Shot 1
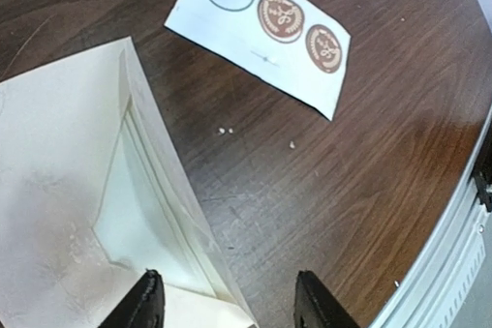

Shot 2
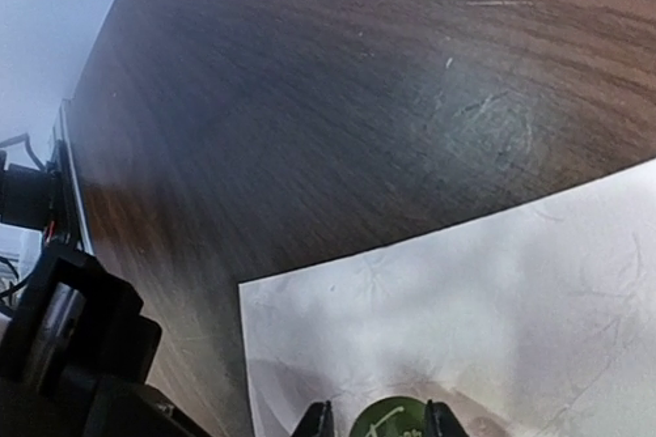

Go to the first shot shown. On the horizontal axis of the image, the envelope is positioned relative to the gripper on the left.
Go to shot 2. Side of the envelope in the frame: right.
